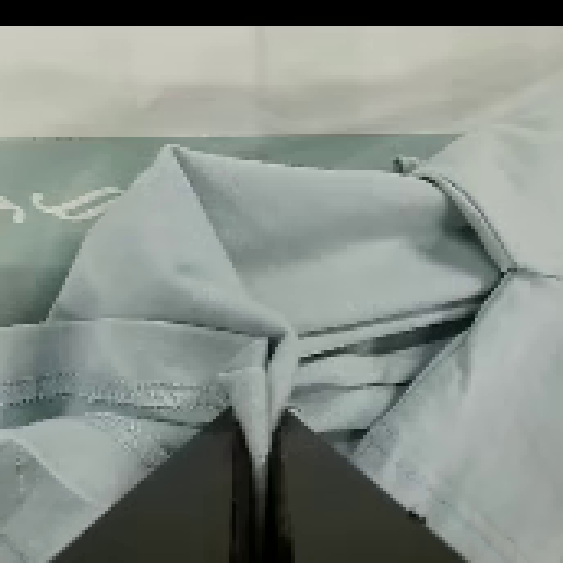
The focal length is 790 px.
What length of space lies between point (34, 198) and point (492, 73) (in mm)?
170

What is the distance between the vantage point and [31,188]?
216 millimetres

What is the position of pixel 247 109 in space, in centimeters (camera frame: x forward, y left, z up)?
(24.4, 1.1, 5.3)

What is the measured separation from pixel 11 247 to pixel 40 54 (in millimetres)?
53

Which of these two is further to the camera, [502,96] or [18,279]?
[502,96]

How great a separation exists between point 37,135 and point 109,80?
26mm

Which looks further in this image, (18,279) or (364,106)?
(364,106)

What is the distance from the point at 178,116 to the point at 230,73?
0.022 meters

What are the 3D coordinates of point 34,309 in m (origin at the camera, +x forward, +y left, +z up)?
(0.218, 0.069, -0.008)

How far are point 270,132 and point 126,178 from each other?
0.049 m

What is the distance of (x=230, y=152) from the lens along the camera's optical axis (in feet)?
0.800

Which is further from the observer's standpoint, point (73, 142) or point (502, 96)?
point (502, 96)

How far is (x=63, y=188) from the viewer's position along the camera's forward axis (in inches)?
8.68

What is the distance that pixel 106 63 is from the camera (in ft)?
0.728

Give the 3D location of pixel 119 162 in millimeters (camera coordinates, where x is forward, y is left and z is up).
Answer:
(227, 47, 34)

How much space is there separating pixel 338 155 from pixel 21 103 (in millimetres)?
102

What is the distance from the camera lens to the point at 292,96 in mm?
251

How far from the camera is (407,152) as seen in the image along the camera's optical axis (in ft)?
0.904

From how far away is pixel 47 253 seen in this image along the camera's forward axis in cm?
22.0

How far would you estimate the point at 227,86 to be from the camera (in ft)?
0.788

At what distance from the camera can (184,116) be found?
23.5cm
